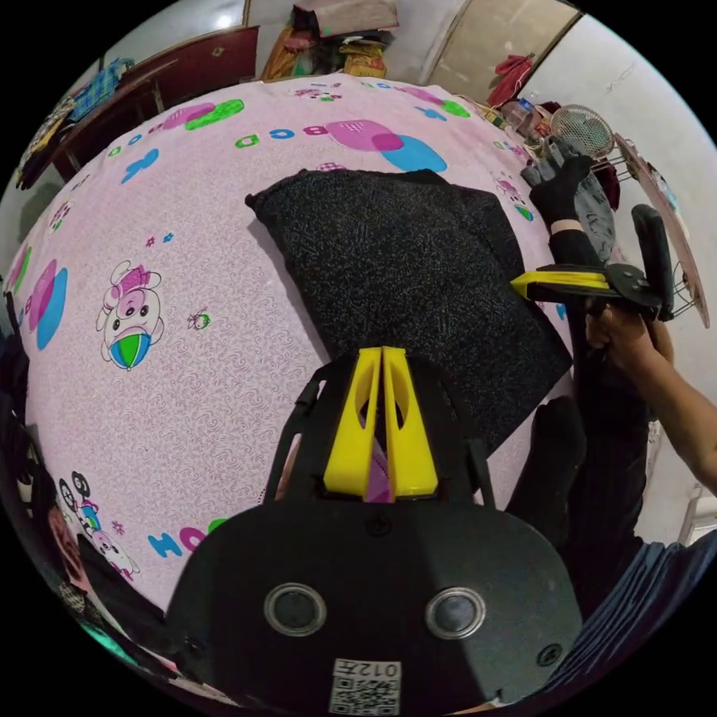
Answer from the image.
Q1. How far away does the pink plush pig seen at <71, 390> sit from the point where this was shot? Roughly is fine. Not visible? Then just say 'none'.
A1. none

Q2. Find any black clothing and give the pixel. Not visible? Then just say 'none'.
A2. <416, 283>

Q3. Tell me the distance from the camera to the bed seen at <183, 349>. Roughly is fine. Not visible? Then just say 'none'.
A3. ~194 mm

